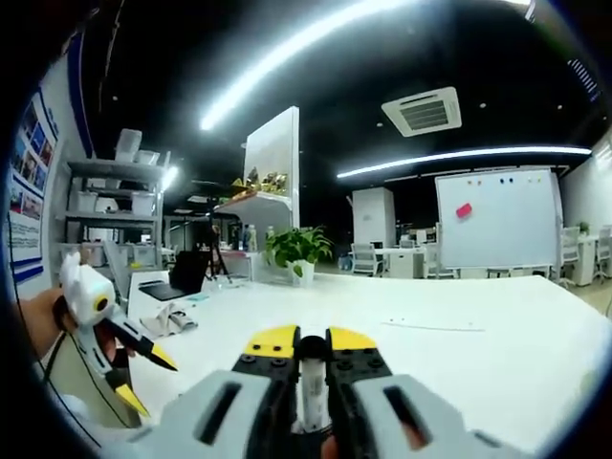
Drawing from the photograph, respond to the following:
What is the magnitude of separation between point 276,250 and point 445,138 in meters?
3.444

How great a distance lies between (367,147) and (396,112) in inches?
55.19

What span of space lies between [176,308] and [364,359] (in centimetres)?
63.2

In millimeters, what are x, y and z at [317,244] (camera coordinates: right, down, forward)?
(15, 75, 1062)

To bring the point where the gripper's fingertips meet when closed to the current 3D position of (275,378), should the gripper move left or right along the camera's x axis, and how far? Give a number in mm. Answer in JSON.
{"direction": "left", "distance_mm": 25}

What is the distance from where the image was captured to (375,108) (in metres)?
2.267

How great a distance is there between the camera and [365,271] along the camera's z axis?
3.419 metres

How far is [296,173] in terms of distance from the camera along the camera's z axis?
145.8 cm

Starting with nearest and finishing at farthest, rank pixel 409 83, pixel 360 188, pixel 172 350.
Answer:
pixel 172 350 → pixel 409 83 → pixel 360 188

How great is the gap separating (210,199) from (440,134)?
346.4 cm

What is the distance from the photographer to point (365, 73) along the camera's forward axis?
1.647 meters

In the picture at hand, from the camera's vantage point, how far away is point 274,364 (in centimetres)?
6.3

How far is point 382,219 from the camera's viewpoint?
5.436 metres

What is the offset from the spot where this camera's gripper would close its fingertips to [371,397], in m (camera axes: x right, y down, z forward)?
(0.007, -0.002, -0.082)

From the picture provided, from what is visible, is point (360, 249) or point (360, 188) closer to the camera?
point (360, 249)

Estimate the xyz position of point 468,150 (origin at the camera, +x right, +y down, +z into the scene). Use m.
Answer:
(2.999, -1.560, 2.872)

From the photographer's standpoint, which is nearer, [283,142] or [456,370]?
[456,370]

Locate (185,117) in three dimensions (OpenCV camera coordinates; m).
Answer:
(-1.899, -1.650, 2.138)

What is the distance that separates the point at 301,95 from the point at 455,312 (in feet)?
8.472

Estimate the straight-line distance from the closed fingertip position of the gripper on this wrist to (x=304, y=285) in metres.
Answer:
0.956

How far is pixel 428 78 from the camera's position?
1.512 m

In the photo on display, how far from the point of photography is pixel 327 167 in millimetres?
4355

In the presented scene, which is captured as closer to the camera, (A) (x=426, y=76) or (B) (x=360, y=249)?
(A) (x=426, y=76)

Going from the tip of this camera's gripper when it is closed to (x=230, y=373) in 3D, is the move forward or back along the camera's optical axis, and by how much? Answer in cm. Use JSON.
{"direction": "back", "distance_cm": 7.5}

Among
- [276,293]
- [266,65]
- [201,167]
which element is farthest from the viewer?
[201,167]

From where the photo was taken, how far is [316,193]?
565.4 cm

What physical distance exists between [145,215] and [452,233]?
2.701 metres
